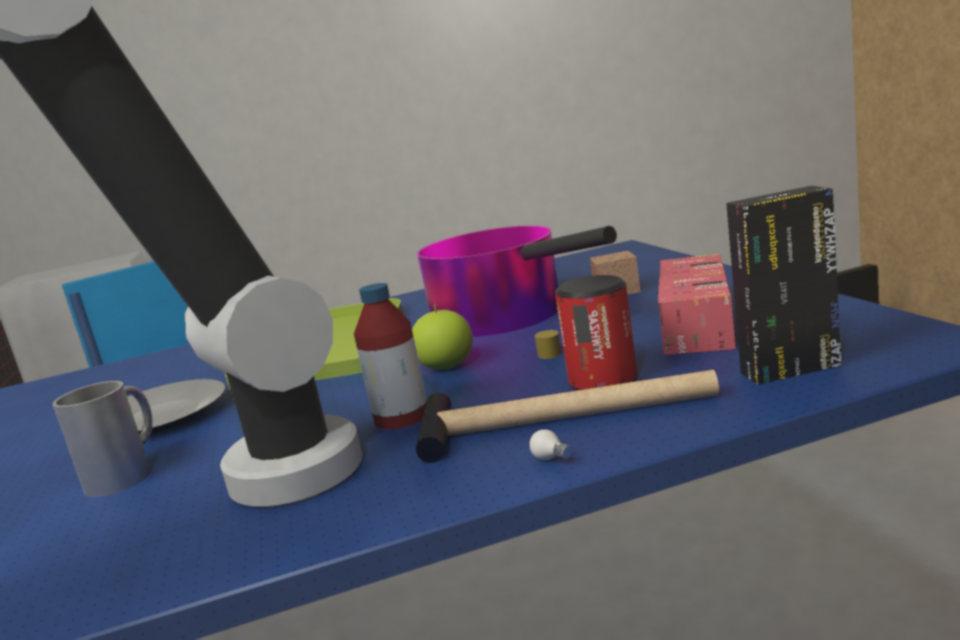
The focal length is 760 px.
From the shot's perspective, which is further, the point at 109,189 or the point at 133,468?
the point at 133,468

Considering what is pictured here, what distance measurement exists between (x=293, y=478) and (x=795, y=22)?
3.17 meters

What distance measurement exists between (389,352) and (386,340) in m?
0.01

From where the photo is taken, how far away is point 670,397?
2.384 feet

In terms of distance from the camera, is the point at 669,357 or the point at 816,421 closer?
the point at 816,421

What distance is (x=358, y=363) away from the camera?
3.257 ft

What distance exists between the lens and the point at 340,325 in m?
1.24

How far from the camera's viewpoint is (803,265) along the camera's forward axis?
718mm

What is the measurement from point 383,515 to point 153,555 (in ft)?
0.64

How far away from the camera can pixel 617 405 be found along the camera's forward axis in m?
0.73

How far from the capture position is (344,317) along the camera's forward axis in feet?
4.22

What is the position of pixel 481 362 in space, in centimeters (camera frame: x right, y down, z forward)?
(0.2, 5.3, 95.1)

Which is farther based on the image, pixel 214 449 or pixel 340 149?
pixel 340 149

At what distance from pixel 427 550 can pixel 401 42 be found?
124.24 inches

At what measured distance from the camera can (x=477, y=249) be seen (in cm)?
121.3

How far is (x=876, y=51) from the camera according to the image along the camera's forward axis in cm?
246.5

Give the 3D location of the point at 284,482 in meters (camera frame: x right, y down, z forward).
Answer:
(-0.171, 0.142, 0.664)
